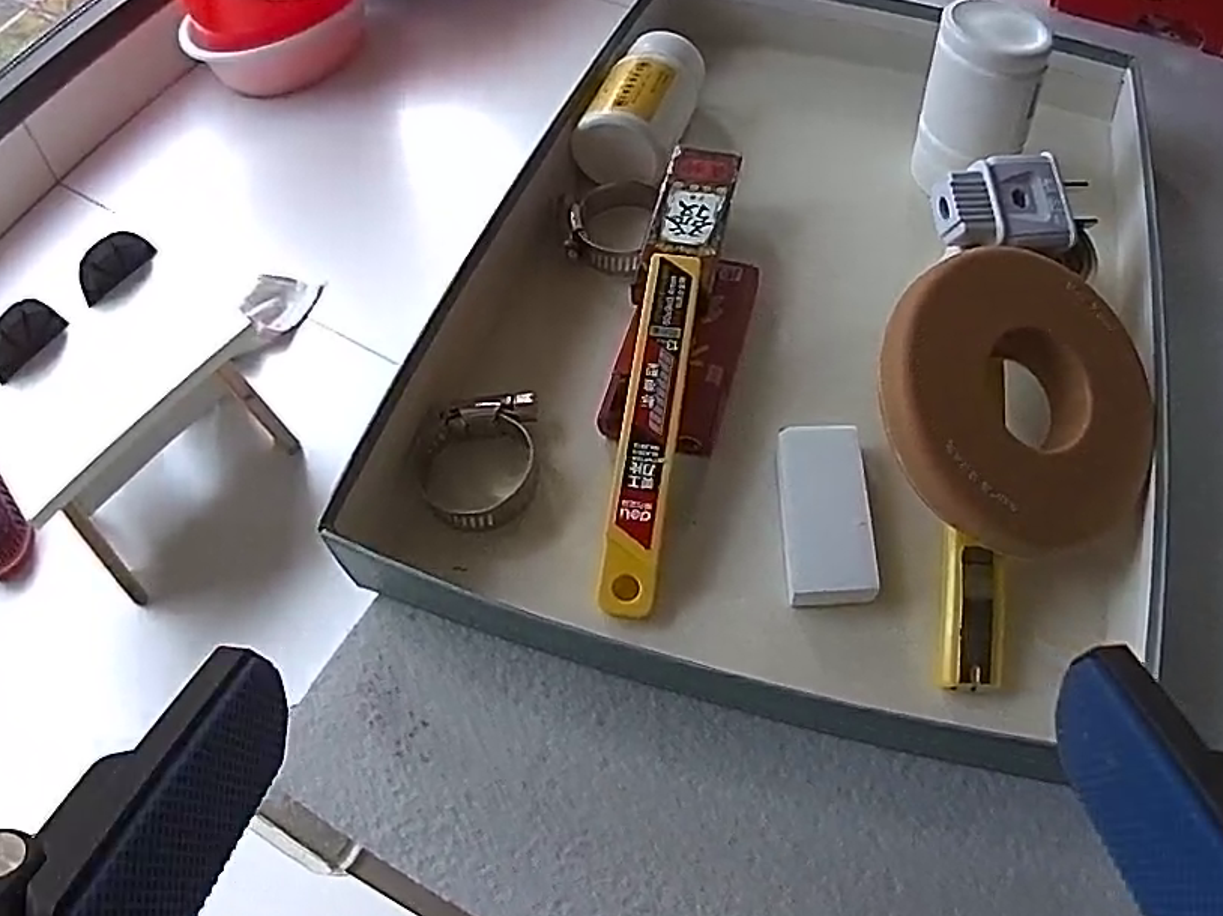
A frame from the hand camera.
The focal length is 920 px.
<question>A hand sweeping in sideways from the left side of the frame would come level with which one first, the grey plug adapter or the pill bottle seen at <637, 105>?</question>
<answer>the pill bottle</answer>
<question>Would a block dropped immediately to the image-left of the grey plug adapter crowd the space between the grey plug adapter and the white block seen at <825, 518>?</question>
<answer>yes</answer>
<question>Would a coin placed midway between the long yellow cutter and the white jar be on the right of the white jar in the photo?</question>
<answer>no</answer>
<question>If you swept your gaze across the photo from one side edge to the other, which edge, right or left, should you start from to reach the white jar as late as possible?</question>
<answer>left</answer>
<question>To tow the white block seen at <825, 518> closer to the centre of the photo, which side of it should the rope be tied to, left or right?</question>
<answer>left</answer>
